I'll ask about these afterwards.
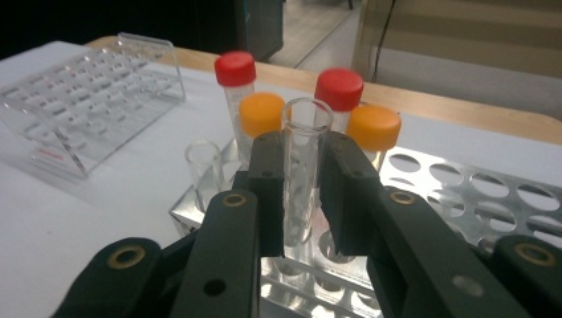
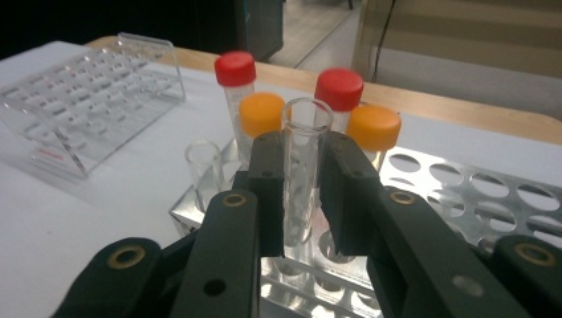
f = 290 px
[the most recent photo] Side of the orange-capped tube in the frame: right.
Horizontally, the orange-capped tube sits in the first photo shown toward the right.
